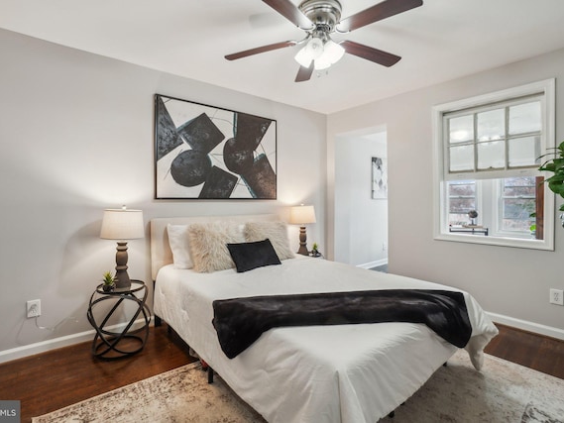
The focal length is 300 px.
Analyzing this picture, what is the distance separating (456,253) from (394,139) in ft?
5.08

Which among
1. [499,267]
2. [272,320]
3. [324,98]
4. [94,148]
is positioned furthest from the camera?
[324,98]

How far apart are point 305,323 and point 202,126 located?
2464mm

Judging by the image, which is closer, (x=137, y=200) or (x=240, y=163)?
(x=137, y=200)

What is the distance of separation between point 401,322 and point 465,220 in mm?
2753

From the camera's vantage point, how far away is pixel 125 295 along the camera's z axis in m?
2.33

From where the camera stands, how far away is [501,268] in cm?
309

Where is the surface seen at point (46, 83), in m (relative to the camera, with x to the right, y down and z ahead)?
(-1.95, -1.05, 2.36)

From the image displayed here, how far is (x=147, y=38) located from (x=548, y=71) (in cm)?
352

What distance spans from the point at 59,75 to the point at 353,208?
4.14m

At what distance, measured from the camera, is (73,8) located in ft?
6.52

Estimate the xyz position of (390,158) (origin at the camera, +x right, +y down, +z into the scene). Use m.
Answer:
(1.39, -0.68, 3.92)

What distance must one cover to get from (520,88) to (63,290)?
14.9 feet

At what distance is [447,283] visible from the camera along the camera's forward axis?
347 centimetres

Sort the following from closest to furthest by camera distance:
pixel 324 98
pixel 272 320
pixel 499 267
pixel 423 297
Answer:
1. pixel 272 320
2. pixel 423 297
3. pixel 499 267
4. pixel 324 98

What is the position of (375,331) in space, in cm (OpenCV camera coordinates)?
(47, 60, 152)

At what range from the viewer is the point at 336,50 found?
1.96 metres

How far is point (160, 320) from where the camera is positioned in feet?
9.57

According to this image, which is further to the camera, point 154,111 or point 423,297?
point 154,111

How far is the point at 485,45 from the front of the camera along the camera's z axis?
261 centimetres

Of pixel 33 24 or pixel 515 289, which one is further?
pixel 515 289

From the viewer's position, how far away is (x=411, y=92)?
3.67m

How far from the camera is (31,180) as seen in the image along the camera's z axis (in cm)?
230
